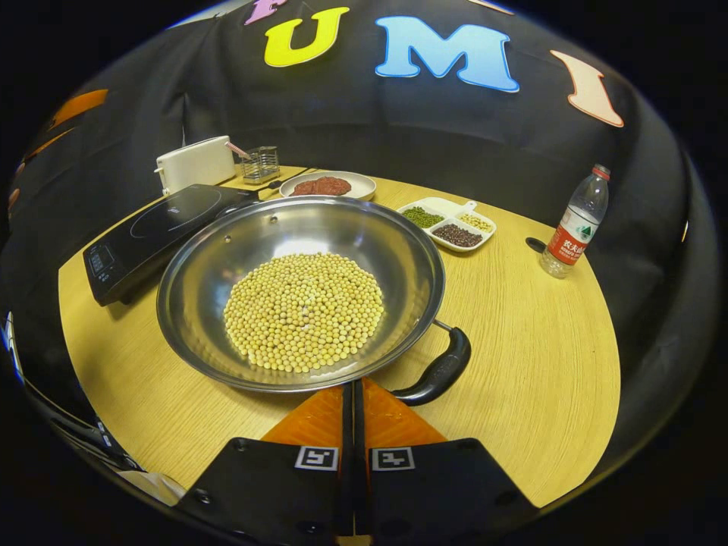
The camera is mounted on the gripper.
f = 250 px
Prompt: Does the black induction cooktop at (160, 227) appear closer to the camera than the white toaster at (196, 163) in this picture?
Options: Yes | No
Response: Yes

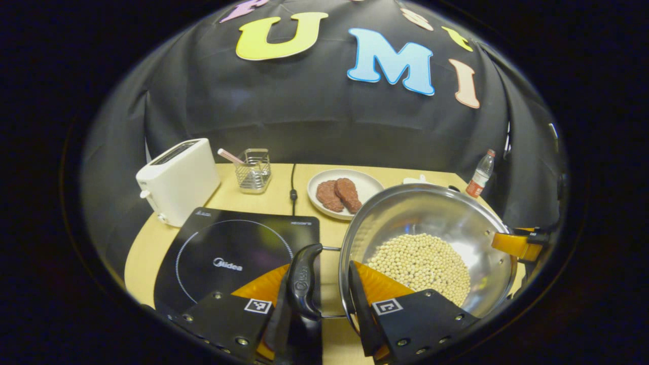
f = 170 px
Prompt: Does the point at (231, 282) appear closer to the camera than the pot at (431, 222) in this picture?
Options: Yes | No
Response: Yes

